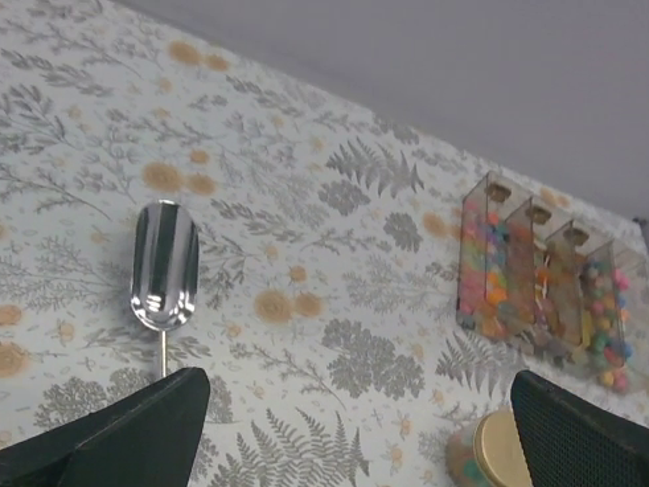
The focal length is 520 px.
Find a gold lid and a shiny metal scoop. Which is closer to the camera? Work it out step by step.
Gold lid: pixel (498, 454), depth ≈ 51.5 cm
Shiny metal scoop: pixel (164, 282), depth ≈ 44.7 cm
Compare the depths: 44.7 < 51.5
Closer to the camera: shiny metal scoop
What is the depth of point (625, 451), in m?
0.088
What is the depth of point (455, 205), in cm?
76.2
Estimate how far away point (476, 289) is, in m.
0.689
